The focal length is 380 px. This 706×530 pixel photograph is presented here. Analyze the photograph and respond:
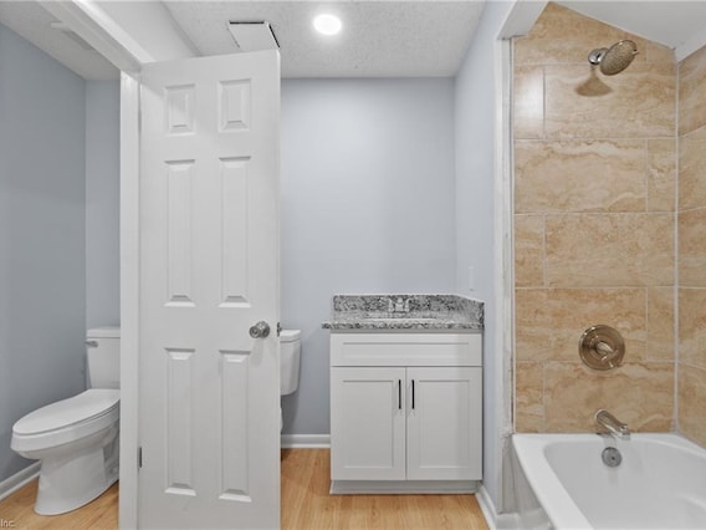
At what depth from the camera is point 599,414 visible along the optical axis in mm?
1531

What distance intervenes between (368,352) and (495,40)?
59.8 inches

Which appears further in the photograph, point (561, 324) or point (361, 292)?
point (361, 292)

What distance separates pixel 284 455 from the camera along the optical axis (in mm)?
2394

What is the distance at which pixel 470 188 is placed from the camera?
208 cm

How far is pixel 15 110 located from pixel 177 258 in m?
1.39

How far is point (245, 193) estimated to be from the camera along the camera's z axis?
5.30 ft

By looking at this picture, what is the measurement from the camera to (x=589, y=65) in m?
1.55

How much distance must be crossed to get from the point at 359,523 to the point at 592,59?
222cm

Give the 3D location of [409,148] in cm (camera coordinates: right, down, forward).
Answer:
(38, -77, 252)

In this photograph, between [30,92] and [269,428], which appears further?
[30,92]

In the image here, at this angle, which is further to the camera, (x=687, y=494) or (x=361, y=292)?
(x=361, y=292)

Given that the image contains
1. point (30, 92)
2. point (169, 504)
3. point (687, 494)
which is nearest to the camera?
point (687, 494)

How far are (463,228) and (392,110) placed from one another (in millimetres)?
930

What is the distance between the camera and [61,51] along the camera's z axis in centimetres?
226

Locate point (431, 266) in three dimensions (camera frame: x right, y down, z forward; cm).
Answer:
(53, 1, 251)

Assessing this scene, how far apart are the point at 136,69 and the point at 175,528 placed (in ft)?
6.52

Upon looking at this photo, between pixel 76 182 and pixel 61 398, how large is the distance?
1.33 meters

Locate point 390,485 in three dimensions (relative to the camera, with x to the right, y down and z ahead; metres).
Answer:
(0.19, 1.11, 1.93)

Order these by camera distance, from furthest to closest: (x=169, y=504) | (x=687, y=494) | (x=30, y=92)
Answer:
(x=30, y=92) → (x=169, y=504) → (x=687, y=494)

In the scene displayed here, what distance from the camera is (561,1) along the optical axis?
1.53 metres

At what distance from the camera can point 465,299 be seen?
7.03 ft

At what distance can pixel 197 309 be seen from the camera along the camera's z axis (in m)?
1.66
